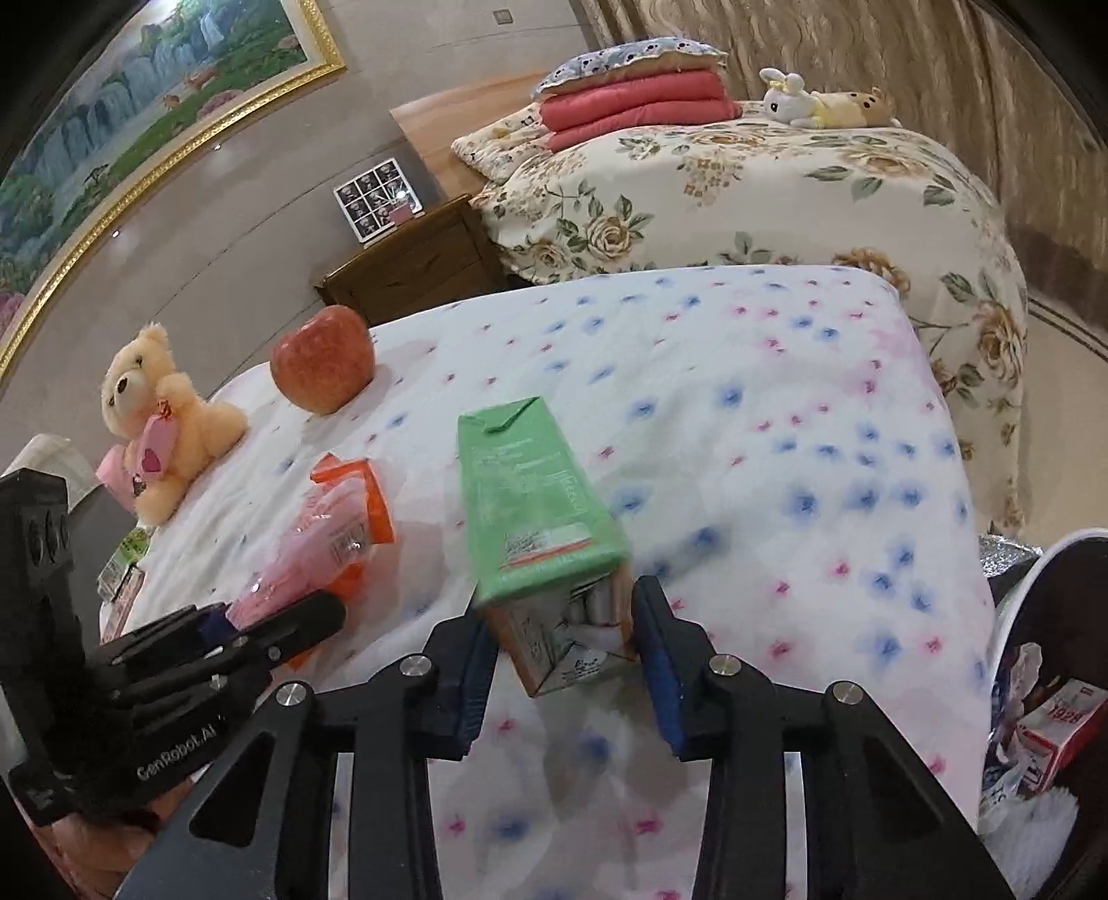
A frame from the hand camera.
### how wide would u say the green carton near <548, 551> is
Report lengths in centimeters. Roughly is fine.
Roughly 3 cm

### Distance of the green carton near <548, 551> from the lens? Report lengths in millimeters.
Roughly 90 mm

